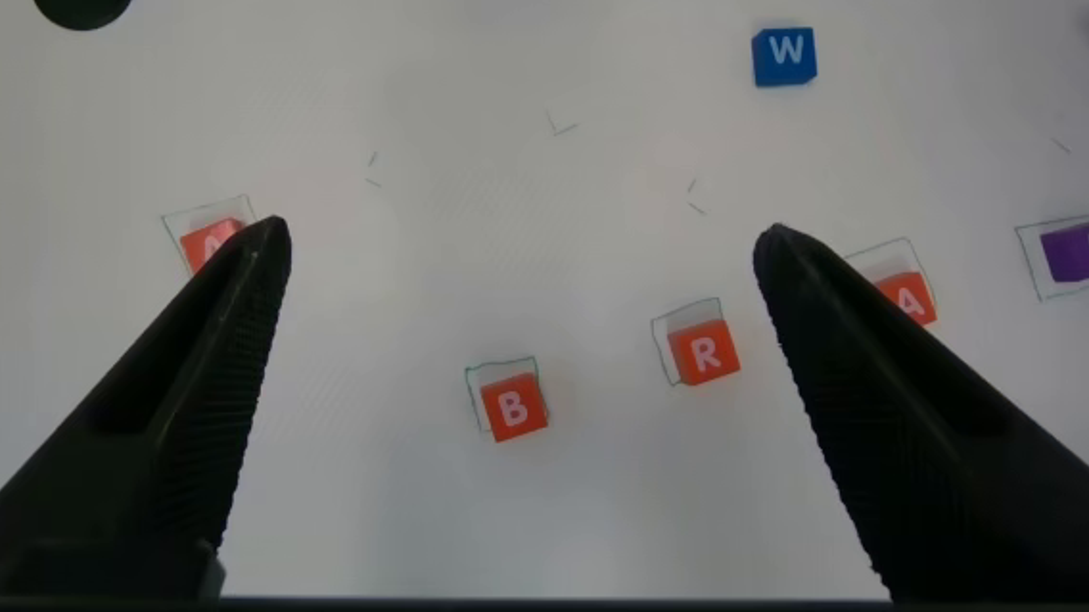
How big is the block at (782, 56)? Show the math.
Physical size ≈ 3.4 cm
Edge pixels: (754, 59), (815, 54)
Size in pixels = sqrt((815 - 754)^2 + (59 - 54)^2) = 61 px
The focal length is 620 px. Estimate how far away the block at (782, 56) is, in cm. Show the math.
Depth = focal length * physical size / size in pixels = 620 * 3.4 / 61 = 34.6 cm
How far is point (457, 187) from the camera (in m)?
0.352
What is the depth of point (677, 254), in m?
0.354
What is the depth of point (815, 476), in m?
0.350
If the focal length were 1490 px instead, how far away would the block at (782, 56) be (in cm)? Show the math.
Depth = focal length * physical size / size in pixels = 1490 * 3.4 / 61 = 83.0 cm
